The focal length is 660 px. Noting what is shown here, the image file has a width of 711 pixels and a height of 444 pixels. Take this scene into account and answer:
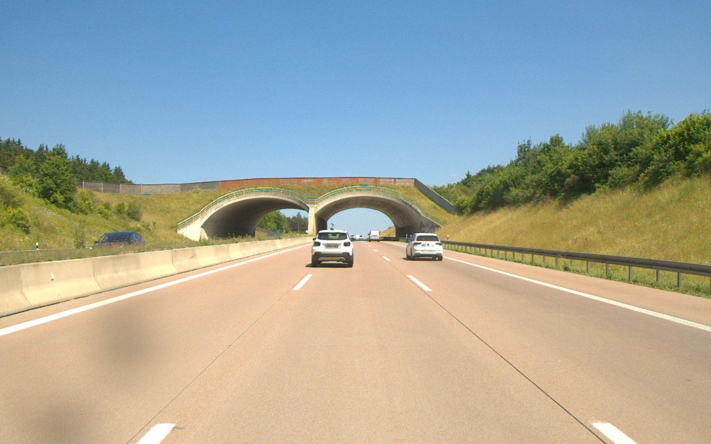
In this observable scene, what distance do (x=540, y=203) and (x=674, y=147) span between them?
2167cm

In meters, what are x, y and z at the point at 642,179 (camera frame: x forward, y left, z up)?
(45.12, -19.83, 2.78)

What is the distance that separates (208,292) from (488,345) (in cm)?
881

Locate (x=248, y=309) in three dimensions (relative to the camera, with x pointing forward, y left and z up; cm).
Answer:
(1248, 202, -159)

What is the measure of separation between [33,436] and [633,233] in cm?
3071

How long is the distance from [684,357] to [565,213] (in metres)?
43.3

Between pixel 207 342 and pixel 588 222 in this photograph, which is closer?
pixel 207 342

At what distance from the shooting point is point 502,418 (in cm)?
540

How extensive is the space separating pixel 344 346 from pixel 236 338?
169 cm

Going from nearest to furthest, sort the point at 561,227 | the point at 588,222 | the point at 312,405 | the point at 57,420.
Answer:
1. the point at 57,420
2. the point at 312,405
3. the point at 588,222
4. the point at 561,227

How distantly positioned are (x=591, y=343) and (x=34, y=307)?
1000cm

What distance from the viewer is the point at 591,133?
54.3m

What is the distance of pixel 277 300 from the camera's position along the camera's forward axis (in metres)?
14.1

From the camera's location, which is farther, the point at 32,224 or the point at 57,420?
the point at 32,224

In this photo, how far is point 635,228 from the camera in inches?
1347

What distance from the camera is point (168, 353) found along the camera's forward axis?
8.09 meters

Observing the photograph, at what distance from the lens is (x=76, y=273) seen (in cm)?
1494

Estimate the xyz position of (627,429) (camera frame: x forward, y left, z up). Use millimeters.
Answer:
(5006, -2089, -1527)

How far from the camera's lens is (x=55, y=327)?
33.5ft

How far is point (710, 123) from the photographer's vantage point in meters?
41.4

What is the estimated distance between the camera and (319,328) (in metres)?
10.1

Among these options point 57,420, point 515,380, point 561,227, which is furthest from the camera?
point 561,227

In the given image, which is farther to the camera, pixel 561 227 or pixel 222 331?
pixel 561 227
